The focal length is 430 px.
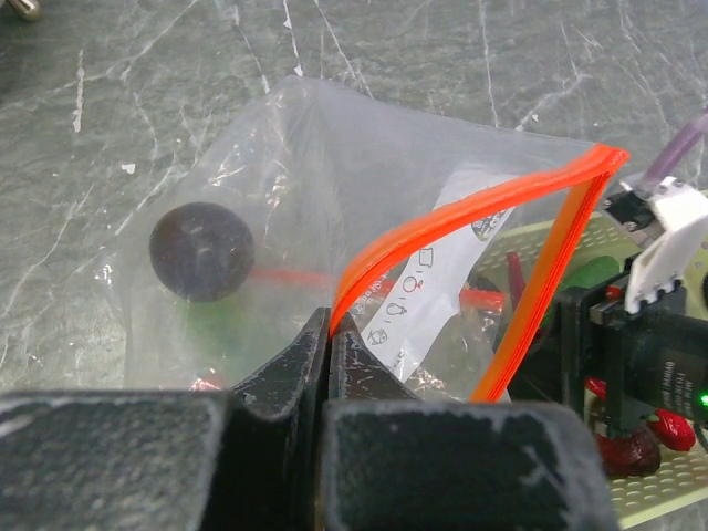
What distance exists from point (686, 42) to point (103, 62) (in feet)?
2.422

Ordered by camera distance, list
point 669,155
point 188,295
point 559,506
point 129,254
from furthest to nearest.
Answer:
1. point 129,254
2. point 188,295
3. point 669,155
4. point 559,506

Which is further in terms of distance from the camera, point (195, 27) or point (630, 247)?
point (195, 27)

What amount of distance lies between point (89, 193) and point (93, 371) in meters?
0.162

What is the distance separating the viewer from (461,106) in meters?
0.488

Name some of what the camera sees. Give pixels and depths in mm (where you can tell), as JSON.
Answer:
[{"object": "dark round fruit", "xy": [201, 250], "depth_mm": 352}, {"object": "clear zip-top bag", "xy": [321, 166]}]

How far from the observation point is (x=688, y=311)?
42.3 cm

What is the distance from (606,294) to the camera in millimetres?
246

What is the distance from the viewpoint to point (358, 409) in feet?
0.111

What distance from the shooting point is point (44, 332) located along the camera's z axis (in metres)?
0.338

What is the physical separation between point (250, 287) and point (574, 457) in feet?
1.099

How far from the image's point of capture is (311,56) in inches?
19.07

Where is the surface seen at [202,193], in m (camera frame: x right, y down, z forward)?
(-0.140, -0.071, 0.403)

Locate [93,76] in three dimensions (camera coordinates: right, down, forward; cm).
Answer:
(-26.4, -19.5, 43.5)

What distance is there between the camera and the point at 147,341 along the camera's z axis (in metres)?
0.344

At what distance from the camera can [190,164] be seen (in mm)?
412

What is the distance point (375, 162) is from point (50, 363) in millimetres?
324

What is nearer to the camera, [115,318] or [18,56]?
[115,318]
